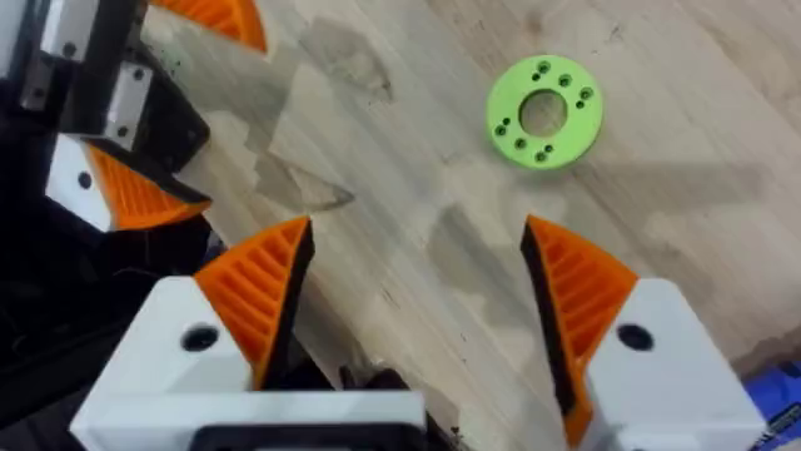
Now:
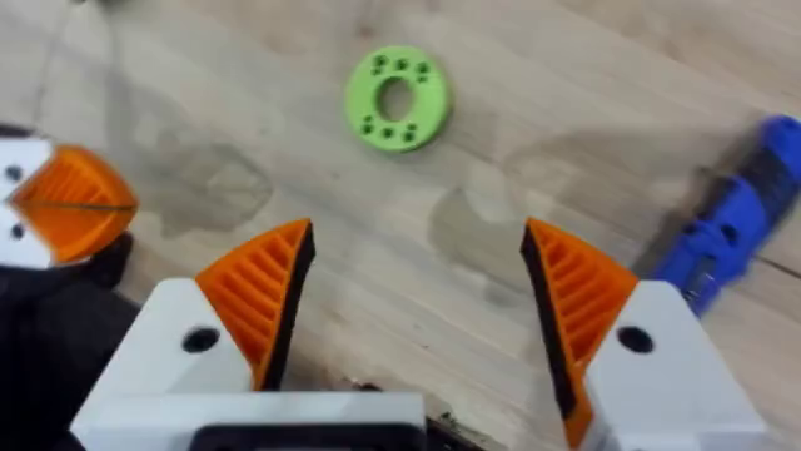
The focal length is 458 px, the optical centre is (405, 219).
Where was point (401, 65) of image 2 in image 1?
[561, 80]
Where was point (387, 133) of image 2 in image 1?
[519, 143]
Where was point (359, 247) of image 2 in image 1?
[439, 241]
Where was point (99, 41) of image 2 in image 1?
out of view
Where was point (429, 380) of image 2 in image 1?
[456, 391]
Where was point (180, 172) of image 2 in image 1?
[283, 94]
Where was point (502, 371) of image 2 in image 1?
[532, 412]
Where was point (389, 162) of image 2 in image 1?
[509, 173]
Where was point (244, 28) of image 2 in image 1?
out of view
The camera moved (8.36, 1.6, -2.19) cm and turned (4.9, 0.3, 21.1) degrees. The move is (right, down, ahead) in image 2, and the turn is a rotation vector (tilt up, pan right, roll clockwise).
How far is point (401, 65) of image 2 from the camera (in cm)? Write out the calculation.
Same point in image 1: (561, 80)
Lens distortion: small
With the camera's turn undone = (561, 80) rotated by (-4.9, -0.3, -21.1) degrees = (503, 76)
Parallax in x = 503 - 401 = 102 px
Pixels from centre = 503 - 405 = 98 px
Depth = (focal length * move right - pixels from centre * move ahead) / parallax = (458 * 8.36 - 98 * (-2.19)) / 102 = (3828.88 - (-214.62)) / 102 = 4043.5 / 102 = 39.6 cm
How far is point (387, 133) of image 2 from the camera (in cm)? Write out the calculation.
Same point in image 1: (519, 143)
Lens distortion: small
With the camera's turn undone = (519, 143) rotated by (-4.9, -0.3, -21.1) degrees = (488, 147)
Parallax in x = 488 - 387 = 101 px
Pixels from centre = 488 - 405 = 83 px
Depth = (focal length * move right - pixels from centre * move ahead) / parallax = (458 * 8.36 - 83 * (-2.19)) / 101 = (3828.88 - (-181.77)) / 101 = 4010.65 / 101 = 39.7 cm
